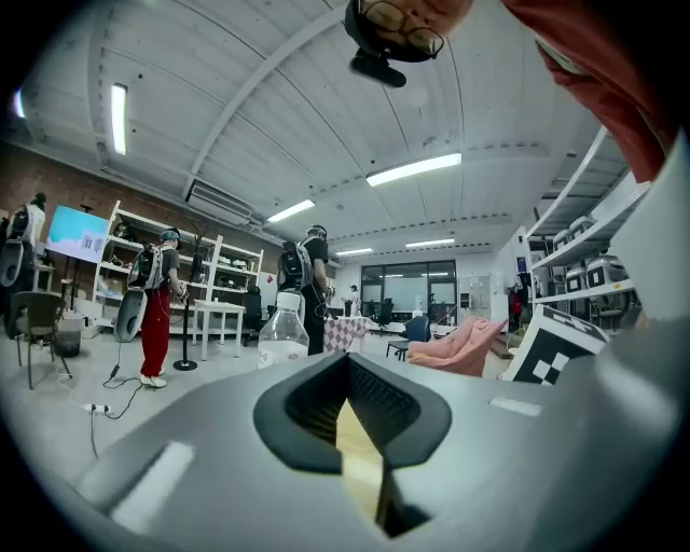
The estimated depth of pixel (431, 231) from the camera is 3.35 m.
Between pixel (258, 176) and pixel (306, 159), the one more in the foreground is pixel (306, 159).
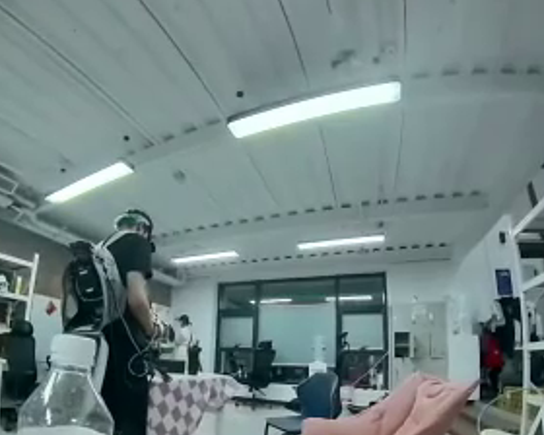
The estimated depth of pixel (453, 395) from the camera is 0.94 m.
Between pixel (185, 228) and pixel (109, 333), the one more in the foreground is pixel (109, 333).
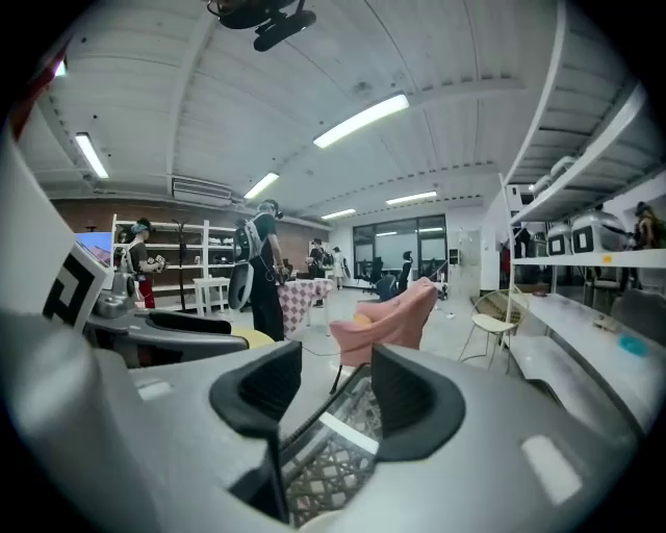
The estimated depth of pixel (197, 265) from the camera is 2.45 m.
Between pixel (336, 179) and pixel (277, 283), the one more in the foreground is pixel (277, 283).
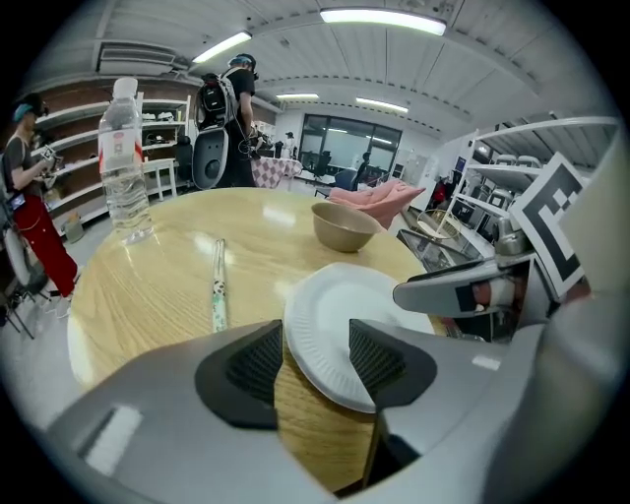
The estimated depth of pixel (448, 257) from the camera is 0.49 m.
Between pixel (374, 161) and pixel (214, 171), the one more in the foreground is pixel (214, 171).
